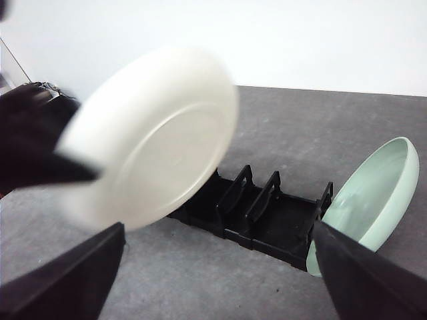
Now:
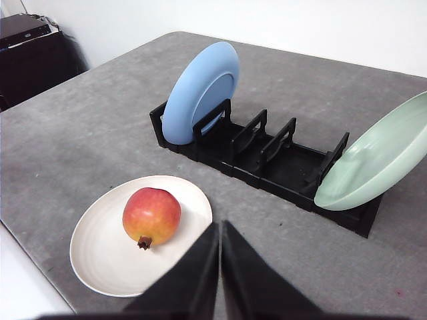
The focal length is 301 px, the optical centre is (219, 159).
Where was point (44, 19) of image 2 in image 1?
[46, 84]
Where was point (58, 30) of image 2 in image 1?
[59, 94]
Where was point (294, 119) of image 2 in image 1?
[277, 171]
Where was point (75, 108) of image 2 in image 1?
hidden
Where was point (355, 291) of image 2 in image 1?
out of view
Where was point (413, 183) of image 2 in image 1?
[410, 222]
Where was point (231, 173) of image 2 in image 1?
[223, 235]
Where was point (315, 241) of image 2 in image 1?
[313, 307]
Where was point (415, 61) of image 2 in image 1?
[399, 81]
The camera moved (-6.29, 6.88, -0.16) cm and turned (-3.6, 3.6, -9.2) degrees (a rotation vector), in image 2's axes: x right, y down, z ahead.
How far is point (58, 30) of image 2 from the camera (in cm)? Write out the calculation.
Same point in image 1: (59, 94)
Lens distortion: small
With the camera's turn undone = (59, 94) rotated by (3.6, -3.6, 9.2) degrees = (46, 43)
Shift in y = 43 - 30 = 13 px
Pixels from centre = 43 - 159 = -116 px
Depth = (focal length * move down - pixels from centre * move ahead) / shift = (301 * 6.88 - (-116) * (-0.16)) / 13 = (2070.88 - 18.56) / 13 = 2052.32 / 13 = 157.9 cm
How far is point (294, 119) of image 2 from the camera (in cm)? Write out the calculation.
Same point in image 1: (277, 171)
Lens distortion: small
With the camera's turn undone = (277, 171) rotated by (3.6, -3.6, 9.2) degrees = (256, 160)
Shift in y = 160 - 119 = 41 px
Pixels from centre = 160 - 159 = 1 px
Depth = (focal length * move down - pixels from centre * move ahead) / shift = (301 * 6.88 - 1 * (-0.16)) / 41 = (2070.88 - (-0.16)) / 41 = 2071.04 / 41 = 50.5 cm
